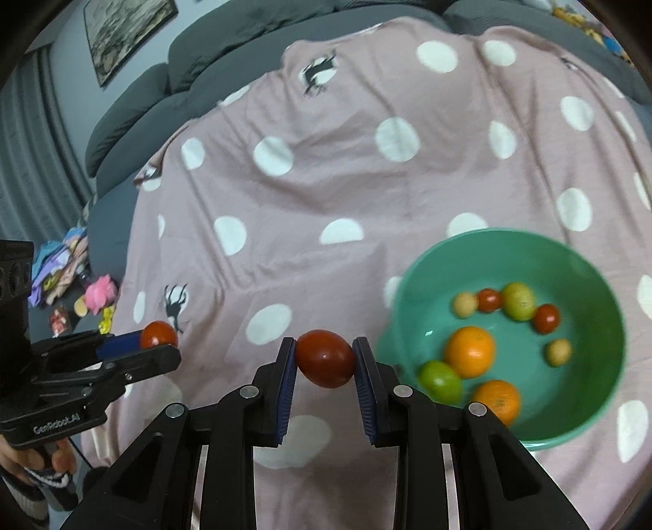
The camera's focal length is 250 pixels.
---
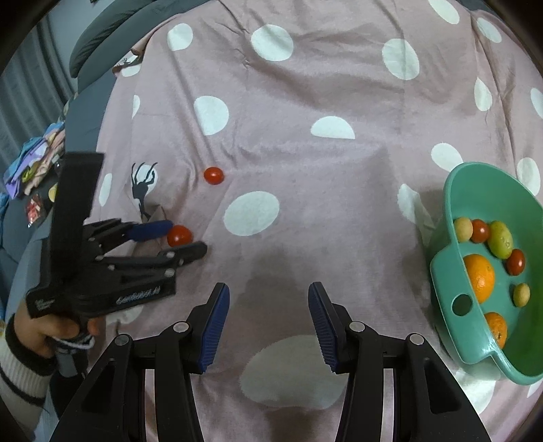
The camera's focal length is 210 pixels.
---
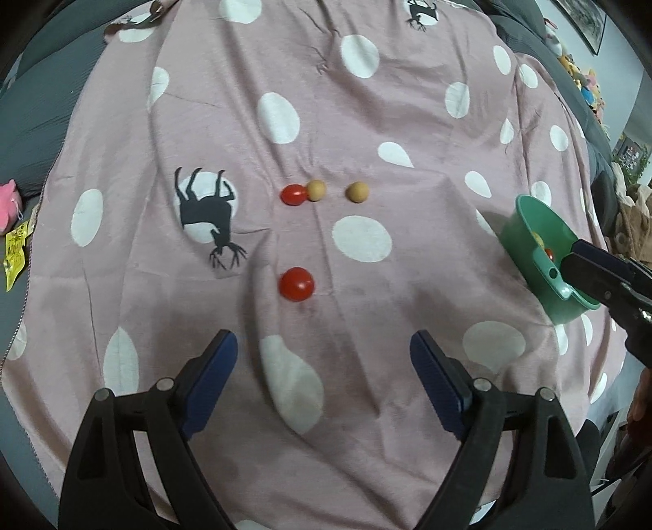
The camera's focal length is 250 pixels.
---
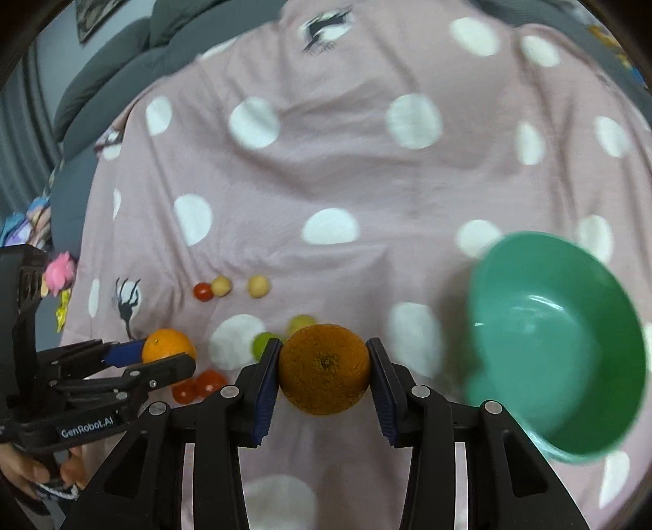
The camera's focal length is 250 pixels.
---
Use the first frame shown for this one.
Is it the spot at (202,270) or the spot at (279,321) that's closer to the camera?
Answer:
spot at (279,321)
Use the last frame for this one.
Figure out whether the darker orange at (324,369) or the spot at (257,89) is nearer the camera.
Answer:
darker orange at (324,369)
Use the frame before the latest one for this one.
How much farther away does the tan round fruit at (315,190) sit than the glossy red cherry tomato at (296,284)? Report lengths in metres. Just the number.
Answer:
0.087
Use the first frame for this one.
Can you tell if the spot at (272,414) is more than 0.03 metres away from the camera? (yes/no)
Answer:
yes
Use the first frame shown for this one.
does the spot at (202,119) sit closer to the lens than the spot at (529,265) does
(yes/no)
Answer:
no
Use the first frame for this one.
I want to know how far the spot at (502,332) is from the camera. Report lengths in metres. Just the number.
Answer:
0.206
